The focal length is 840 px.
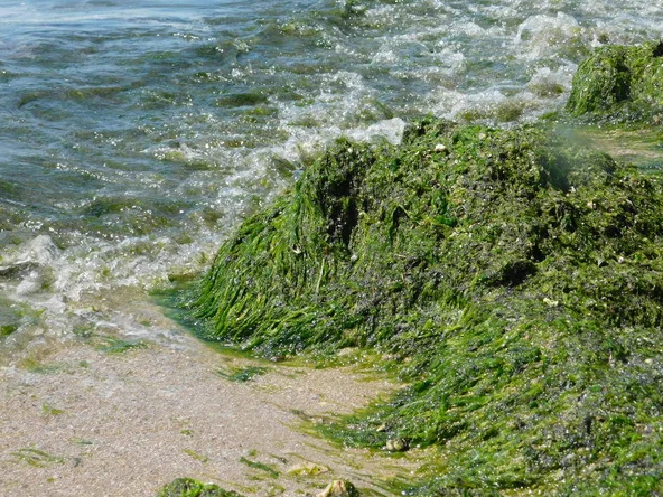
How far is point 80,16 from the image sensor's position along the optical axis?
48.0 feet

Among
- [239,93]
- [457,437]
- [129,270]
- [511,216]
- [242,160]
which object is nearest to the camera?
[457,437]

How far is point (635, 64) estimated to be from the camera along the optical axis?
9.11m

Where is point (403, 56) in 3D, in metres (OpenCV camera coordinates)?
(1.03, -2.74, 11.93)

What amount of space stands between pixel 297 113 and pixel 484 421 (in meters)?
6.50

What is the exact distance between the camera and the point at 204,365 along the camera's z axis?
4.84 meters

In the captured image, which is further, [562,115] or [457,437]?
[562,115]

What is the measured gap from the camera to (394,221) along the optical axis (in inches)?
200

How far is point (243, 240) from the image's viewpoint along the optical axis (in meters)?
5.67

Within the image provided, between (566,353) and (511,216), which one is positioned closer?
(566,353)

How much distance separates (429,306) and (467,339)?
46 centimetres

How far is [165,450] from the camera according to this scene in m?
3.84

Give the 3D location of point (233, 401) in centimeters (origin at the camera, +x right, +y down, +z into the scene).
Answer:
(-51, 79, 435)

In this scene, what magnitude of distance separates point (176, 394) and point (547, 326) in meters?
1.95

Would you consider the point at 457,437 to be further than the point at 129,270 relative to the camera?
No

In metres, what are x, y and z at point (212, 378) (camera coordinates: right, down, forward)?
(-0.66, 0.72, 4.64)

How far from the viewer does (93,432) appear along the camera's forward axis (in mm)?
4079

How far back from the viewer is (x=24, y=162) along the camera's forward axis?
8296 mm

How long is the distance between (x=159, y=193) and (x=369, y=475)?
486 cm

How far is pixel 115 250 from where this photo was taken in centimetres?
673

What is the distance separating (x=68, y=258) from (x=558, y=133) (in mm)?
3827

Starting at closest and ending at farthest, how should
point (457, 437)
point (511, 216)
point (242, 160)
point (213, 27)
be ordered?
point (457, 437), point (511, 216), point (242, 160), point (213, 27)

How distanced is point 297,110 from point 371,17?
4.85m
